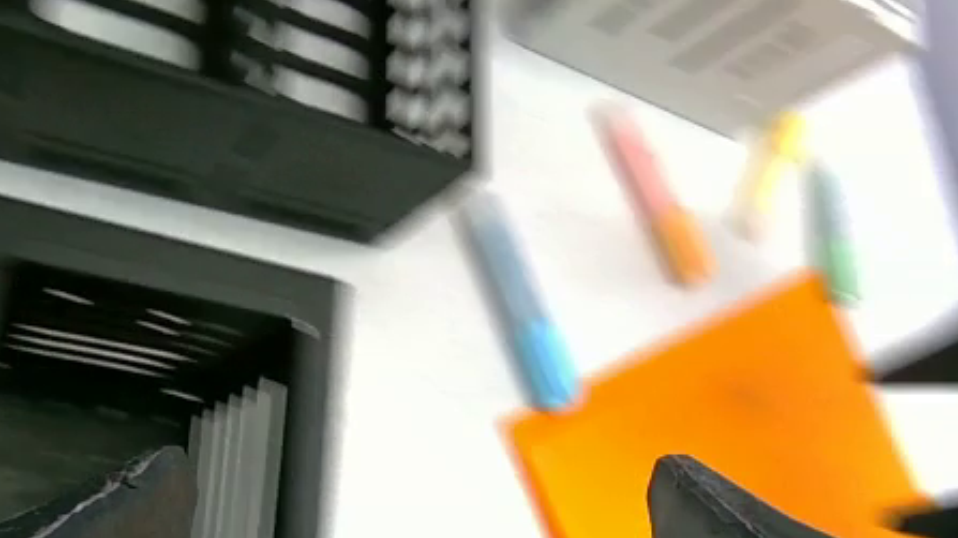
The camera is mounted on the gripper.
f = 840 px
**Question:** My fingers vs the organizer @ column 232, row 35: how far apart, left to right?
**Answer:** 9.3 cm left, approximately.

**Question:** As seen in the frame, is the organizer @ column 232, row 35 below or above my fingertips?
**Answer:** In the frame, the organizer @ column 232, row 35 is above the fingertips.

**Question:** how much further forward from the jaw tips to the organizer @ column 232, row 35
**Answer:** Still 27.3 cm.

